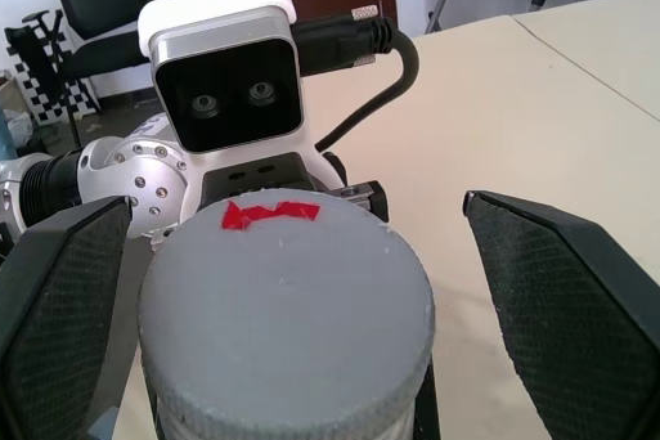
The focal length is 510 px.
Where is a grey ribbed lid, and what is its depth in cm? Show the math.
Position in the image: (287, 328)
Endpoints: (140, 325), (432, 325)
Apparent span = 432 - 140 = 292 px
Real span ≈ 4.5 cm
Distance = focal length × real span / apparent span = 510 × 4.5 / 292 = 7.9 cm
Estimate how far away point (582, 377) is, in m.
0.07
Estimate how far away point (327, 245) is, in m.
0.09
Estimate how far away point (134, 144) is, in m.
0.27
